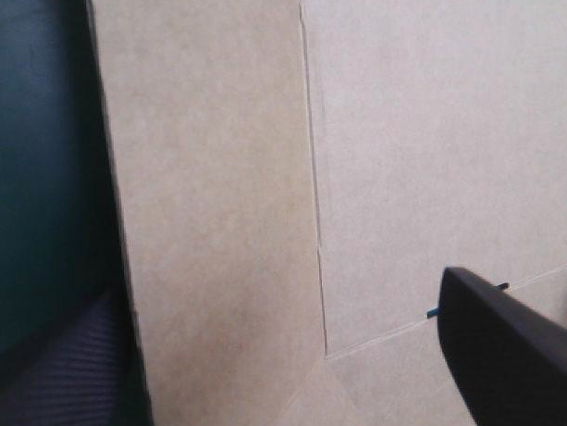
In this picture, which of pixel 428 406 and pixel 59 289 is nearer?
pixel 59 289

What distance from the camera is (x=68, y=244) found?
0.485 feet

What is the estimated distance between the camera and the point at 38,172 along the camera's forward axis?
141 millimetres

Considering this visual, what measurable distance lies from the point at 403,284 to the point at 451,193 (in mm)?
52

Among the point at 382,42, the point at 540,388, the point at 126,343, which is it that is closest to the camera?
the point at 540,388

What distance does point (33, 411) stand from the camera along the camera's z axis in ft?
0.253

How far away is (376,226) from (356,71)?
7.0 centimetres

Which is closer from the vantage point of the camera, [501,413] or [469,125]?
[501,413]

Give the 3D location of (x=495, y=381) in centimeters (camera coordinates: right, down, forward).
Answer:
(4.3, 3.4, 9.6)

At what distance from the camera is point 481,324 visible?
0.326 feet

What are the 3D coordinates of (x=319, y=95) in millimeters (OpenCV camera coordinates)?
(15, -49, 188)

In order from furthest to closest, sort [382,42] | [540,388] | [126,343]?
[382,42]
[126,343]
[540,388]

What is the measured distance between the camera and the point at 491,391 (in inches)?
3.84

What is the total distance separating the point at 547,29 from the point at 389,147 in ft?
0.403

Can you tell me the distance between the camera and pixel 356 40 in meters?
0.194

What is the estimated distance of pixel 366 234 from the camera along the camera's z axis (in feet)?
0.686

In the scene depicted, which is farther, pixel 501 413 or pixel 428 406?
pixel 428 406

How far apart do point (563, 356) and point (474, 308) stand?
24 millimetres

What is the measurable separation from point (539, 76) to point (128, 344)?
0.806ft

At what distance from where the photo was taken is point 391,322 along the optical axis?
22.3cm

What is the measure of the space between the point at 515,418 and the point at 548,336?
0.68 inches

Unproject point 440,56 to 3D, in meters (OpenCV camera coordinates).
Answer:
(0.075, -0.075, 0.216)

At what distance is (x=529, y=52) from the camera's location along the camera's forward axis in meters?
0.242
